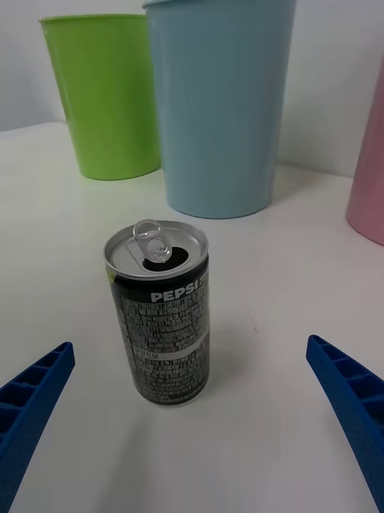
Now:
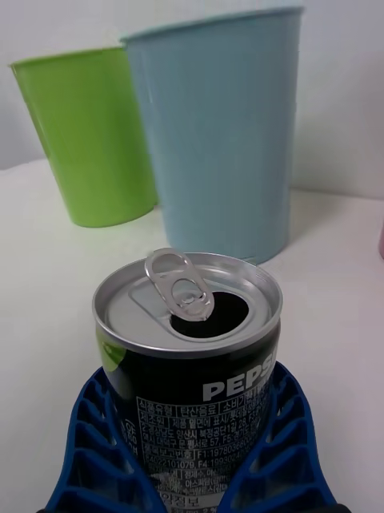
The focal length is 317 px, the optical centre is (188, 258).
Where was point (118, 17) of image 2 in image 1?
out of view
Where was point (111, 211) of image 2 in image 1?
[118, 166]
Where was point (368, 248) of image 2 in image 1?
[335, 213]
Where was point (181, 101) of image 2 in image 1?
[186, 65]
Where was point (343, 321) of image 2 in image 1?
[301, 260]
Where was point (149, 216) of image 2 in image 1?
[151, 176]
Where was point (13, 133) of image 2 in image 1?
[29, 94]
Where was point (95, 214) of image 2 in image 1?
[104, 168]
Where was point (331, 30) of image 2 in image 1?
[328, 20]
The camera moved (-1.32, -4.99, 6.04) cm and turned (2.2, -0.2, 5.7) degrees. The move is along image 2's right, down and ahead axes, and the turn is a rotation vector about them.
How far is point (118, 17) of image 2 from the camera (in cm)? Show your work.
Same point in image 1: out of view, so can't triangulate
Depth ≈ 53.3 cm
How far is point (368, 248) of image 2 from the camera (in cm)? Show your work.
Same point in image 1: (335, 213)
Lens distortion: small
Without the rotation = (335, 213) rotated by (-2.2, 0.2, -5.7) degrees = (331, 211)
Parallax in x = 331 - 368 = -37 px
Pixels from centre = 331 - 188 = 143 px
Depth = (focal length * move right - pixels from centre * move ahead) / parallax = (317 * (-1.32) - 143 * 6.04) / (-37) = (-418.44 - 863.72) / (-37) = -1282.16 / (-37) = 34.7 cm
